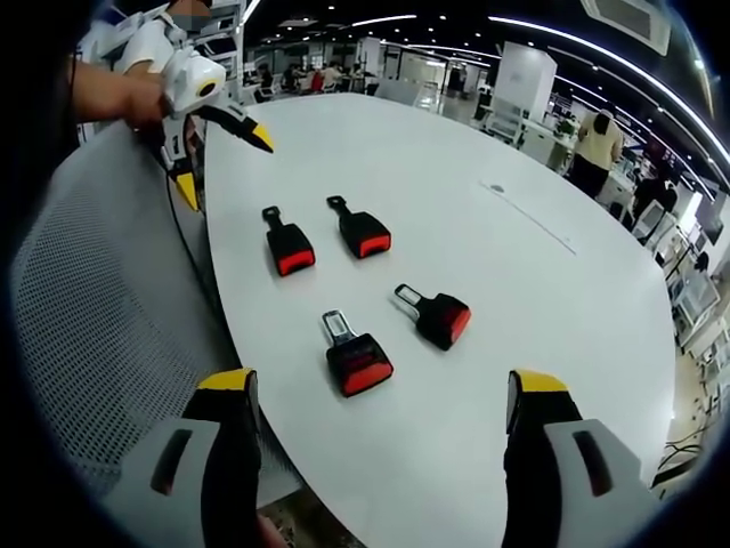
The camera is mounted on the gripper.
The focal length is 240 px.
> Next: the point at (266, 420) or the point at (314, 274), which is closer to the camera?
The point at (266, 420)
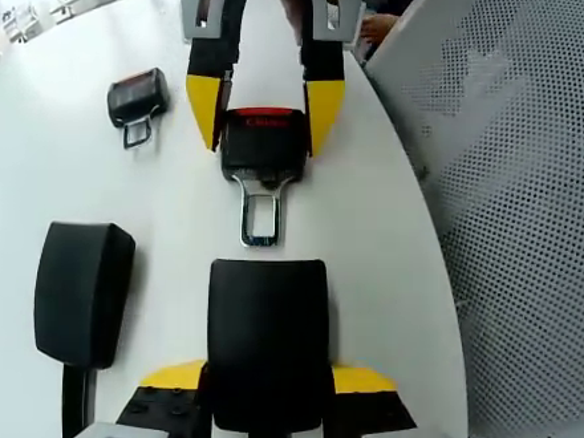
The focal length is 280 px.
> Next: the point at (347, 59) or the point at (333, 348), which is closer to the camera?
The point at (333, 348)
